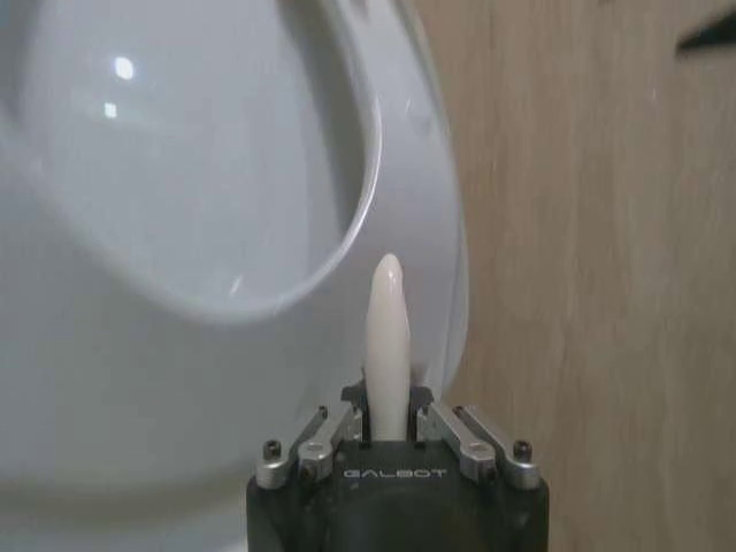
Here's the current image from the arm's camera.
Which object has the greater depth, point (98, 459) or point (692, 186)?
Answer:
Point (692, 186), by depth.
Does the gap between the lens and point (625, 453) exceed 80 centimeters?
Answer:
No
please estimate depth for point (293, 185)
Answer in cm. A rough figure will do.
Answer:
It's roughly 29 centimeters from the lens.
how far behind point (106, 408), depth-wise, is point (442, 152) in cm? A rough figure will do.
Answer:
15 centimeters behind.
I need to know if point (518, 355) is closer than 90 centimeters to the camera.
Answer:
Yes
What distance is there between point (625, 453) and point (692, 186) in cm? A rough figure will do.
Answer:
~26 centimeters
